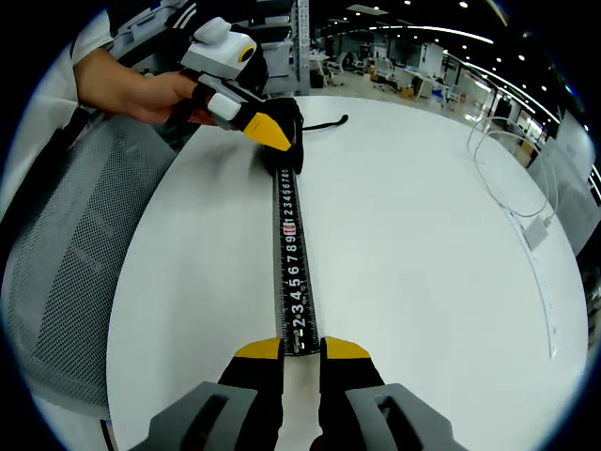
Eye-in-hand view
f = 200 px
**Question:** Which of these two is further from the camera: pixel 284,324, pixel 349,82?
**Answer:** pixel 349,82

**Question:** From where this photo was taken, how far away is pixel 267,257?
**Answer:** ~16.7 centimeters

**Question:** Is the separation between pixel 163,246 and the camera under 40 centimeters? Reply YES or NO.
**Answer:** YES

